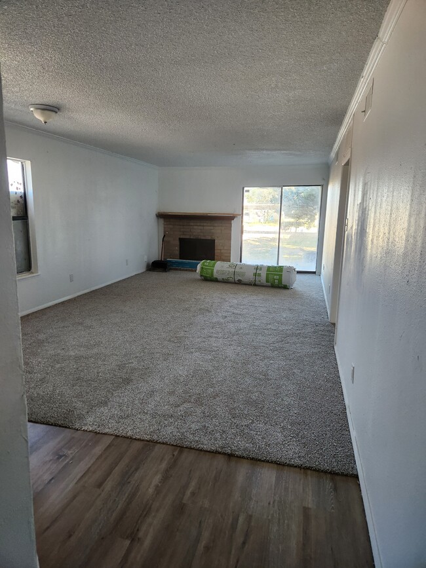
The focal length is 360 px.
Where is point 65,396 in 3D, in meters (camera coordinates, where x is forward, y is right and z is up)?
(2.62, -1.09, -0.83)

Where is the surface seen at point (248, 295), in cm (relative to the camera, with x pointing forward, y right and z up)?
(579, 57, -18)

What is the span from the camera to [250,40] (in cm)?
198

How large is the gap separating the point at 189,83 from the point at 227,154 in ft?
12.0

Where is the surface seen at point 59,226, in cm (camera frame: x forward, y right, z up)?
(515, -223, 84)

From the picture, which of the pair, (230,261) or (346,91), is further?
(230,261)

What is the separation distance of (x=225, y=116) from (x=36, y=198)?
273 centimetres

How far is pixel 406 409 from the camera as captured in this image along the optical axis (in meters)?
1.17

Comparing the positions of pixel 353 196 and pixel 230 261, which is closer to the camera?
pixel 353 196

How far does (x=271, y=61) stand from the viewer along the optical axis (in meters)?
2.25

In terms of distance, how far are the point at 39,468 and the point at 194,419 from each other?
0.93 metres

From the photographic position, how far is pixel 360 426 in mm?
1946

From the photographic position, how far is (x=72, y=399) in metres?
2.58

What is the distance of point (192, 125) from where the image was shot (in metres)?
4.04

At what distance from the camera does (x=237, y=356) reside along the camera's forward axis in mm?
3383

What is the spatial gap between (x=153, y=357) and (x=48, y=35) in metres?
2.50

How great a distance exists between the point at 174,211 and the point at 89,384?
616cm

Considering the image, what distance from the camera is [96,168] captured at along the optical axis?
591 cm

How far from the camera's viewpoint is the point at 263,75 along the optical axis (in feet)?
8.13

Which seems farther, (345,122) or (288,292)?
(288,292)

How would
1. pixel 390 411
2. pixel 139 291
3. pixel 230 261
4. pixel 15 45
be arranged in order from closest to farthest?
pixel 390 411 < pixel 15 45 < pixel 139 291 < pixel 230 261

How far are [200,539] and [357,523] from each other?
711 millimetres

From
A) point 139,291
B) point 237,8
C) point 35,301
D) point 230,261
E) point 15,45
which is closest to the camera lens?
point 237,8
